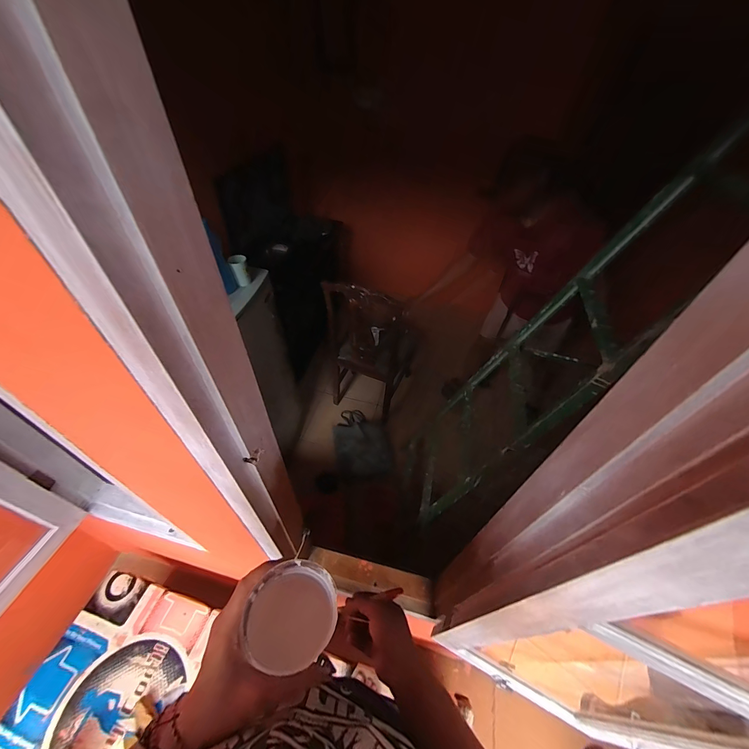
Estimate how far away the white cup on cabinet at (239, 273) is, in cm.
121.0
